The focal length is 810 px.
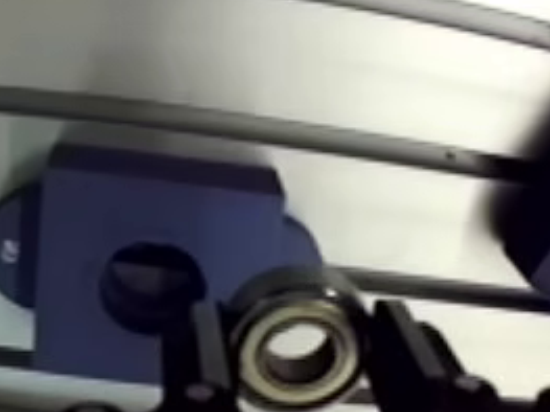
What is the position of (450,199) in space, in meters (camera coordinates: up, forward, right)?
(0.003, 0.283, 0.063)

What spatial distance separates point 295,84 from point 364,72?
0.023m

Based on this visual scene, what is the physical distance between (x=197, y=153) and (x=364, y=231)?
6.5cm

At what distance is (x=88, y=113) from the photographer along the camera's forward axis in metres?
0.261

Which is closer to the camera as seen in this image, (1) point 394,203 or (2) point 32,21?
(2) point 32,21

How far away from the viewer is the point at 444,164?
28.6 cm

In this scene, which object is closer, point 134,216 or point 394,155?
point 134,216

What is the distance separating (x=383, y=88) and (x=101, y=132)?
9.4 cm

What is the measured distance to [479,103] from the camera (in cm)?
27.0

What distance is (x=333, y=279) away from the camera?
0.583ft

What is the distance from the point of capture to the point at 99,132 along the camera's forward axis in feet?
0.848

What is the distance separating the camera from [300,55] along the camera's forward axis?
0.842 feet

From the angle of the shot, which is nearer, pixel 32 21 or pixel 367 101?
pixel 32 21

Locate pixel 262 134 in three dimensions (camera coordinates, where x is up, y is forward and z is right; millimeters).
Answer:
(24, 272, -4)

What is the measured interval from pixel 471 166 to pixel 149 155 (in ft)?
0.383

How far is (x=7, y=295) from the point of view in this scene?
0.870ft

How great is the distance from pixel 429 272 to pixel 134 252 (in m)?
0.109

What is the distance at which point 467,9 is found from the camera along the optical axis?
264 millimetres

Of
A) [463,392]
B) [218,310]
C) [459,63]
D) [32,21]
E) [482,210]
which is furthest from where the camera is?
[482,210]

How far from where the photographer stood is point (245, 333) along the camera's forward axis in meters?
0.171

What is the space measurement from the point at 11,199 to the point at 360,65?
0.123m

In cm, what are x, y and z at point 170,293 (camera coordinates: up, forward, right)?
(-2.9, 26.2, -3.4)

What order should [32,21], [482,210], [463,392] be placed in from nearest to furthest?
1. [463,392]
2. [32,21]
3. [482,210]
